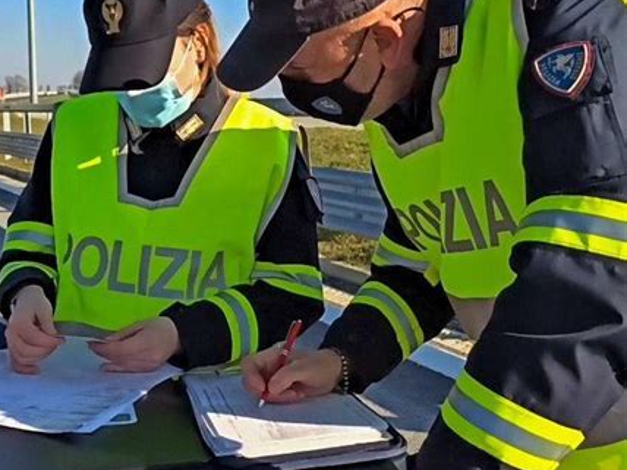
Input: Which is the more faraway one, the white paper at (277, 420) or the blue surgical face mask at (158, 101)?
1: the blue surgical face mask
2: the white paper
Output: 1
